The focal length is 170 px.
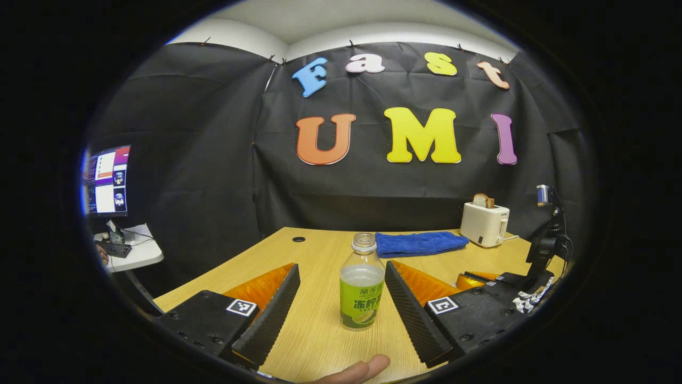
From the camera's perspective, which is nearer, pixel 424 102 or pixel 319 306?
pixel 319 306

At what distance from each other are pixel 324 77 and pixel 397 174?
69.2 centimetres

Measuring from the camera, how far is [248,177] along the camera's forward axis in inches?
27.72

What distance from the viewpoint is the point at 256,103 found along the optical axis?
0.71 meters

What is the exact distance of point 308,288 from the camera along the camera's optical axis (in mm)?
294

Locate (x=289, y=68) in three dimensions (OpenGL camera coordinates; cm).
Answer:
(-31.6, 89.3, -75.1)

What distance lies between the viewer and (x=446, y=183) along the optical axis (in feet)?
1.91

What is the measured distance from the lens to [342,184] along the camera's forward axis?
2.221 ft

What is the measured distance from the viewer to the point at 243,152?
679mm

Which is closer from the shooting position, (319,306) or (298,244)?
(319,306)

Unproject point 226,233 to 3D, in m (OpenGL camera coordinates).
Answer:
(-0.490, -0.190, -0.601)

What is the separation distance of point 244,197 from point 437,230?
856 mm

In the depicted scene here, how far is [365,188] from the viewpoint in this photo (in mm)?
656

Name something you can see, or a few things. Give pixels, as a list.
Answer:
- uncapped water bottle (362, 290)
- monitor (106, 179)
- wooden table (315, 331)

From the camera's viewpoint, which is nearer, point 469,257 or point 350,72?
point 469,257

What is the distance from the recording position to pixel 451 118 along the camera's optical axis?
54.8 cm

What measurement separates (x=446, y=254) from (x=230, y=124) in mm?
1020

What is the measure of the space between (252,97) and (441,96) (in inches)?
36.96
